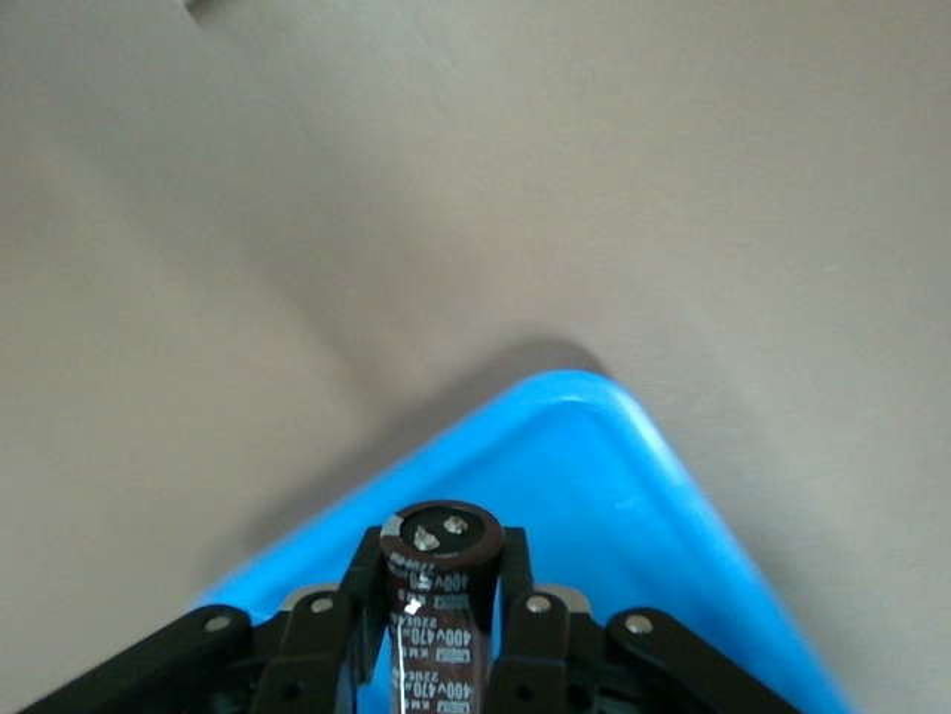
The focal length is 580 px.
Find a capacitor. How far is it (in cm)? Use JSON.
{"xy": [440, 546], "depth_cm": 13.3}
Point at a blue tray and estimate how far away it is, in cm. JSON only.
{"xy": [562, 457], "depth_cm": 28.7}
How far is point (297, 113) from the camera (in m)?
0.260
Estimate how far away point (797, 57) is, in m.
0.239
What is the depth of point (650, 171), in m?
0.254
